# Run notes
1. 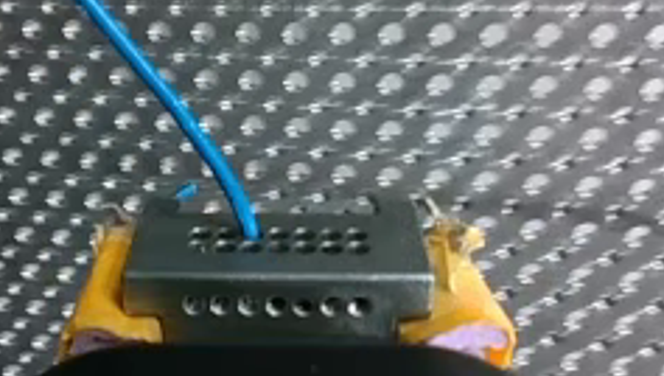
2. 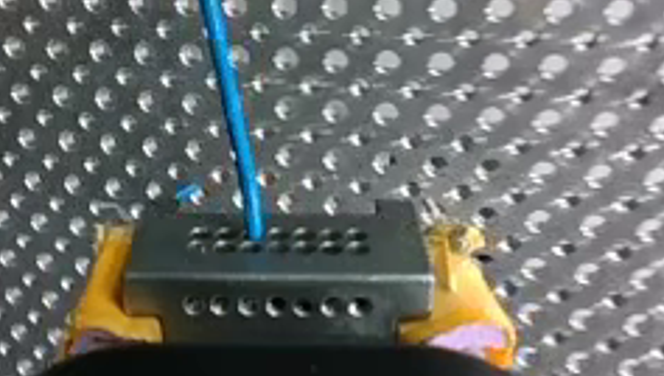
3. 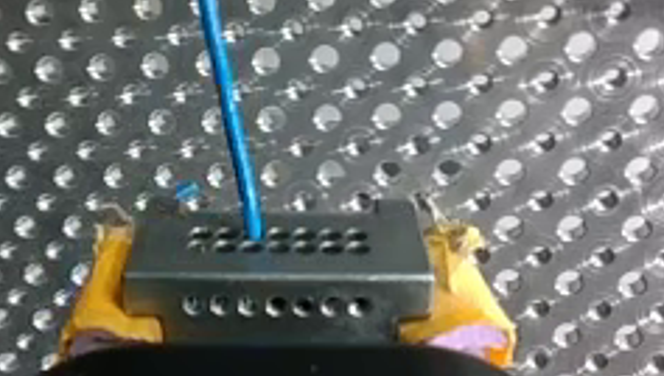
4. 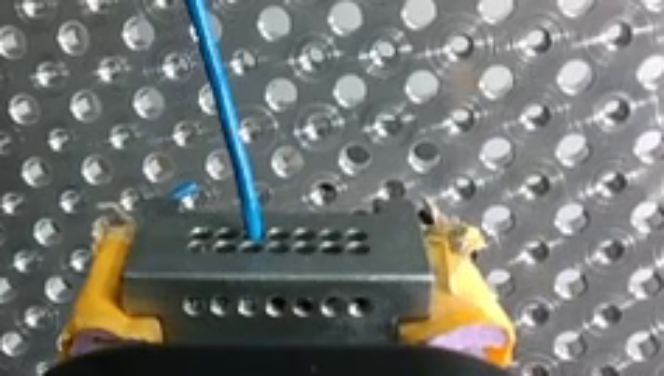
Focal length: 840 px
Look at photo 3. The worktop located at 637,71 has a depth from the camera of 10.7 inches.
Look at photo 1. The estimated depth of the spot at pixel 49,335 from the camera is 16.8 inches.
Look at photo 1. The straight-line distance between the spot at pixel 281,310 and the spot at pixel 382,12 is 9.6 inches.
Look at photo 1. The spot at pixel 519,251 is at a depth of 14.3 inches.
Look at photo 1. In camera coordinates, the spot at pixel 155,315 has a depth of 4.6 inches.
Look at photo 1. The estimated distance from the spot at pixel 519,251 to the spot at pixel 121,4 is 7.9 inches.
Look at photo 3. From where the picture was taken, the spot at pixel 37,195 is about 12.5 inches away.
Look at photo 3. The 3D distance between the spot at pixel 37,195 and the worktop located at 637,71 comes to 8.5 inches.
